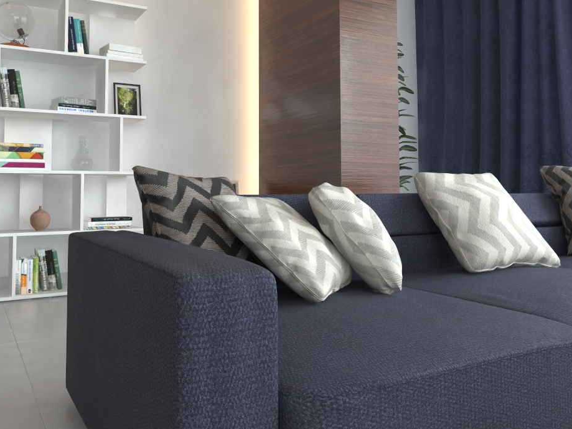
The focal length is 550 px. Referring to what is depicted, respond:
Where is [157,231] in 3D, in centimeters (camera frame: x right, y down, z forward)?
(-34, 4, 148)

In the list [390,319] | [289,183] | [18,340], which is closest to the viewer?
[390,319]

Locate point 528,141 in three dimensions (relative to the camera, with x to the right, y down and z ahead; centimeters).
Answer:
(175, -53, 396)

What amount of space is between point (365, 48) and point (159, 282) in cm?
273

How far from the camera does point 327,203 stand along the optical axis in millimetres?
1653

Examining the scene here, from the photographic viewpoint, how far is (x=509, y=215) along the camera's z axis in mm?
2144

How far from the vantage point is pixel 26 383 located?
1.84 m

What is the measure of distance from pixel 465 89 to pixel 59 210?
321 cm

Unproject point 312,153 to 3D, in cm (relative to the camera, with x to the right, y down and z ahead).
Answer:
(17, -39, 350)

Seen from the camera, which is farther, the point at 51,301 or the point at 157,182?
the point at 51,301

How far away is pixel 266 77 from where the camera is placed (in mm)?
3988

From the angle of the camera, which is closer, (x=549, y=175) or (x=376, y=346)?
(x=376, y=346)

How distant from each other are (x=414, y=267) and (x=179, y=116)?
2.33 m

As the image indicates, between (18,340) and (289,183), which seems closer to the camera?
(18,340)

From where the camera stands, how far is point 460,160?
454cm

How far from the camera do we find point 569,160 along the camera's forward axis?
146 inches

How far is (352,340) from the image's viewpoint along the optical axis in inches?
45.0

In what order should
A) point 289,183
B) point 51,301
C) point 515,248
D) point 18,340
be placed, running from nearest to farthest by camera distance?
1. point 515,248
2. point 18,340
3. point 51,301
4. point 289,183

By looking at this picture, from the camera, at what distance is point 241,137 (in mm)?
4183

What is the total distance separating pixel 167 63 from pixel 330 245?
8.70 feet

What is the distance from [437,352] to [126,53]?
9.84 ft

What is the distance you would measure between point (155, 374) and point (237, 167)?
3.30 m

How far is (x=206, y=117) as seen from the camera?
13.2 ft
